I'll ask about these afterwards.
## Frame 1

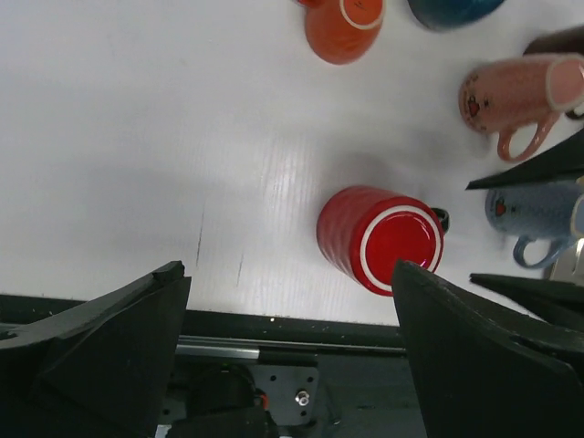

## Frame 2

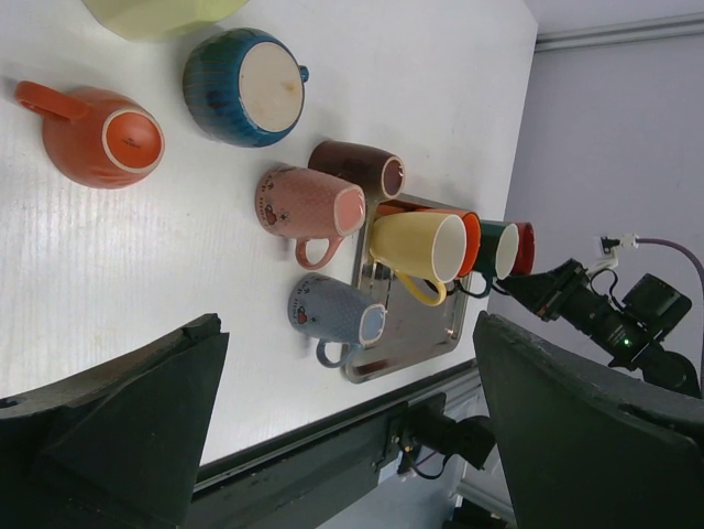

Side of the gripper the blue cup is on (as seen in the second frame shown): left
